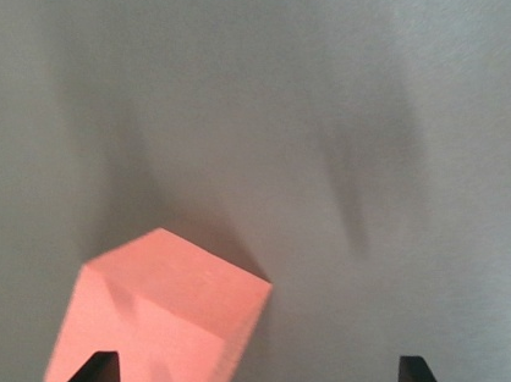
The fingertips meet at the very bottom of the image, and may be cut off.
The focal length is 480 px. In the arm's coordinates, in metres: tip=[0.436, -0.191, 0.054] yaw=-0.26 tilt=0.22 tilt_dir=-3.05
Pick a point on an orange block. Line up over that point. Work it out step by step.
Orange block: at (157, 300)
Where the gripper would land: (295, 311)
Gap right in the image ~ -0.041 m
Gap up in the image ~ 0.023 m
Image right, in the arm's axes = (cos(yaw), sin(yaw)) = (cos(-0.26), sin(-0.26)) = (0.966, -0.257)
Image up, in the arm's axes = (-sin(yaw), cos(yaw)) = (0.257, 0.966)
Move = gap right * image right + gap up * image up = -0.041 * (0.966, -0.257) + 0.023 * (0.257, 0.966) = (-0.034, 0.033) m
New position = tip + move = (0.436, -0.191) + (-0.034, 0.033) = (0.402, -0.158) m
Length of the move = sqrt((-0.034)**2 + 0.033**2) = 0.047 m
Lined up before moving (within 0.02 m)? 0.047 >= 0.02, so no
